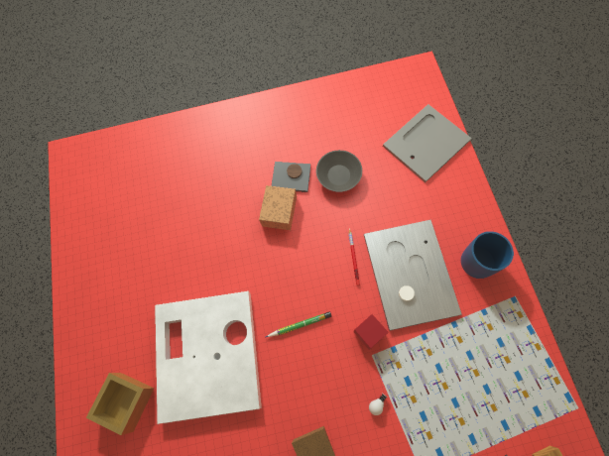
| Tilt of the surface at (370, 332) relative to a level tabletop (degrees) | 0 deg |
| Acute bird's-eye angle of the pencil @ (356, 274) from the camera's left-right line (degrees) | 84 deg |
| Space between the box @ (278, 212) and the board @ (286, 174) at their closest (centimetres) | 1 cm |
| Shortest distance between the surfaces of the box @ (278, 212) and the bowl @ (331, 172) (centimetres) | 5 cm |
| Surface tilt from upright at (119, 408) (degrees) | 90 deg |
